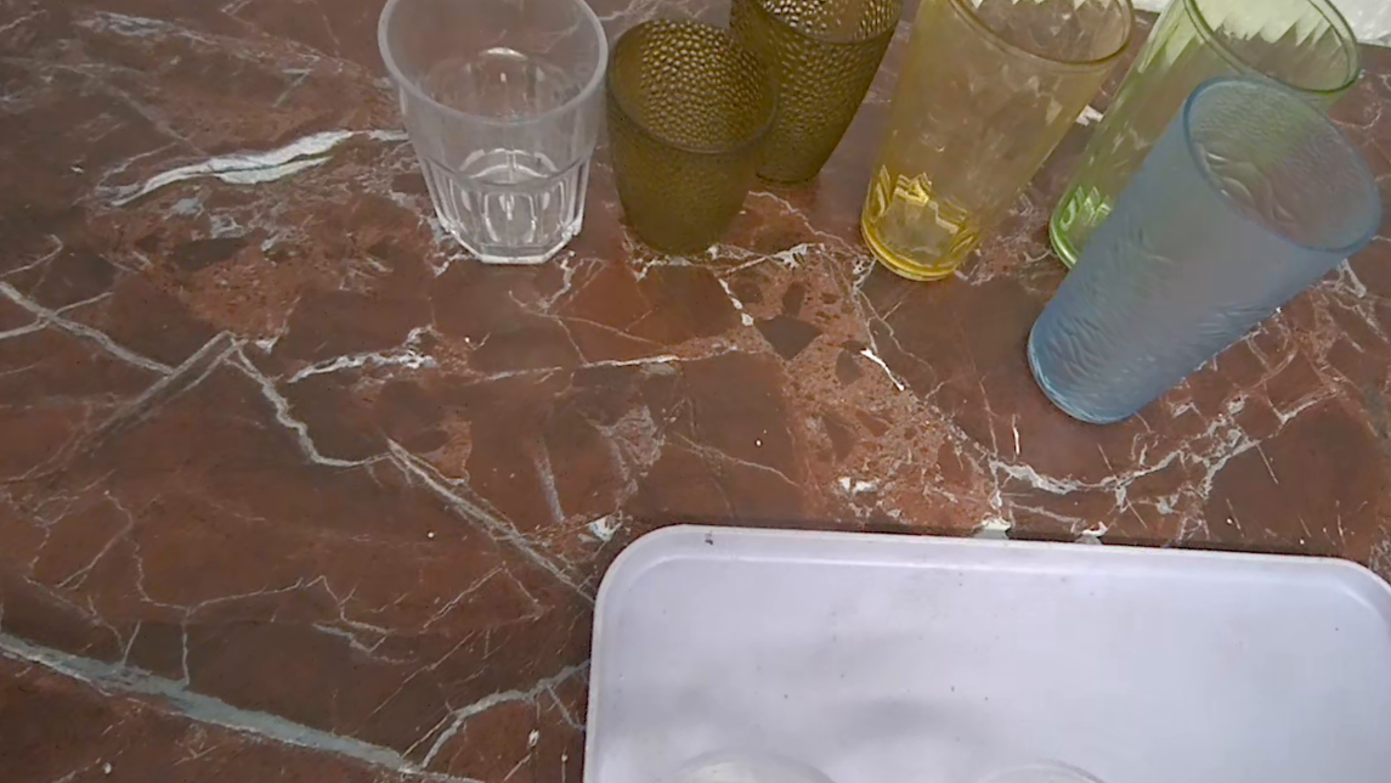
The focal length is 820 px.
What's the grasp width for the tall blue-grey tumbler? Use meters. Round it.
I'd put it at 0.07 metres.

If you stretched a string from the tray seen at (1233, 681) straight to the tall blue-grey tumbler seen at (1249, 206), how long would it be? Use meters. Round it.
Roughly 0.19 metres.

I need to know which of the tall blue-grey tumbler and the tray is farther from the camera.
The tray, I'd say.

